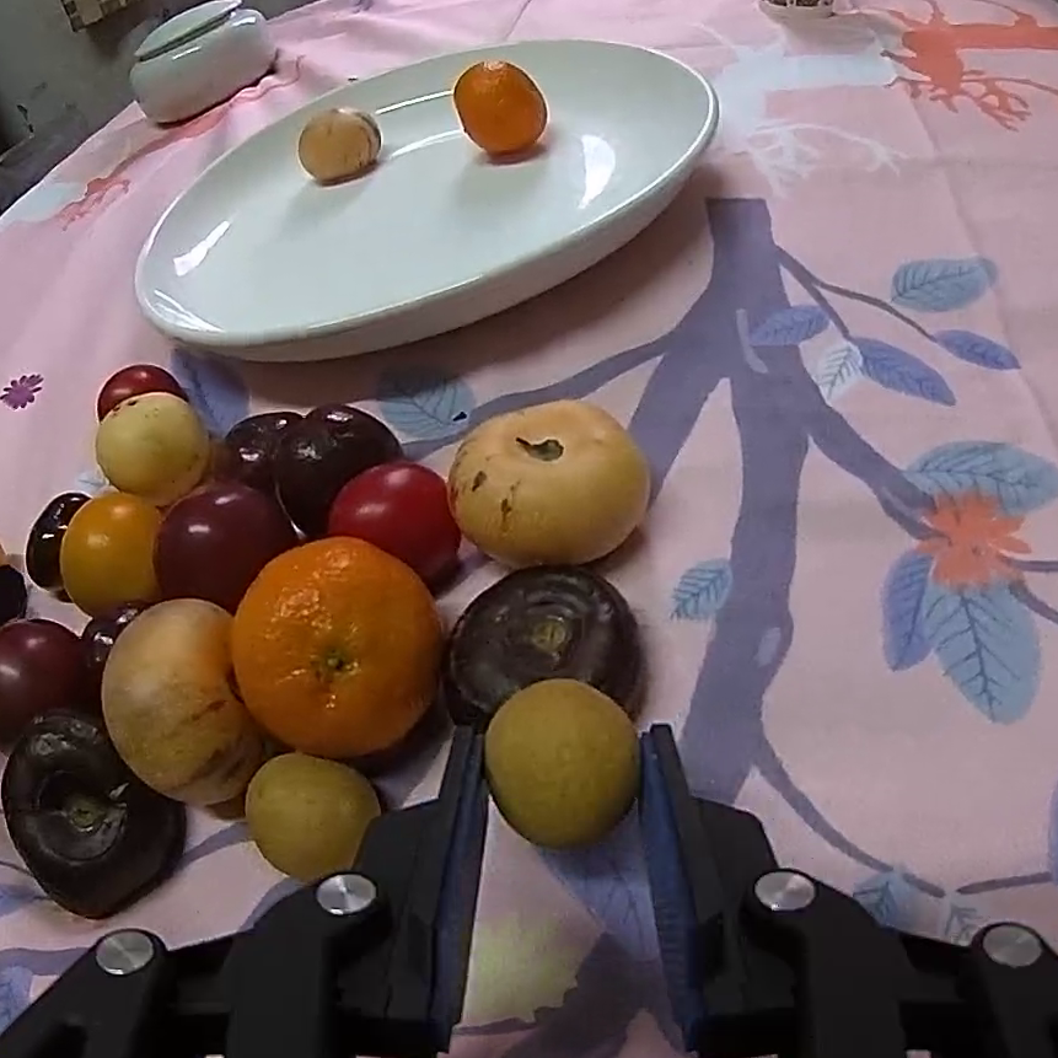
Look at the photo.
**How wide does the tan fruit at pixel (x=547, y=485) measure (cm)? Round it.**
Around 5 cm, I'd say.

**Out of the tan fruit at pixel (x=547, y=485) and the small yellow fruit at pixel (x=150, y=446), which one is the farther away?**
The small yellow fruit is deeper.

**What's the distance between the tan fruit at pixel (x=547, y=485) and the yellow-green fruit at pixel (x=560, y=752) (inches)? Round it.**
3 in

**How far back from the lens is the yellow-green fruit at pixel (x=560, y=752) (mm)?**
That's 109 mm.

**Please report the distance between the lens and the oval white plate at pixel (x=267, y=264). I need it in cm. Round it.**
Around 30 cm.

